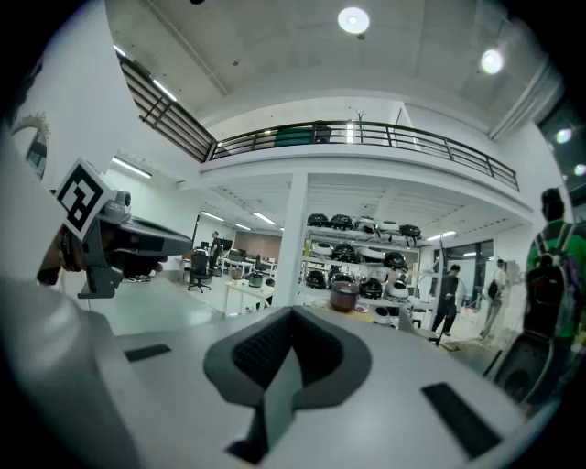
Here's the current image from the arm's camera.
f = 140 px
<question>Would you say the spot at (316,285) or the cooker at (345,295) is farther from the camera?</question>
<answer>spot at (316,285)</answer>
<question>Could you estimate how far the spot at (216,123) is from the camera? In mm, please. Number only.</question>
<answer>3422</answer>
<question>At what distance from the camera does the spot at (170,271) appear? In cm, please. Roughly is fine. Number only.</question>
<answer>308</answer>
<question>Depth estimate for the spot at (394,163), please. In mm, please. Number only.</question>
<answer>1581</answer>
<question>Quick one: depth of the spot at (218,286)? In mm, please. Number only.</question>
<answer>4138</answer>
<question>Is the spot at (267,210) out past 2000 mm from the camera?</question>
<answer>yes</answer>
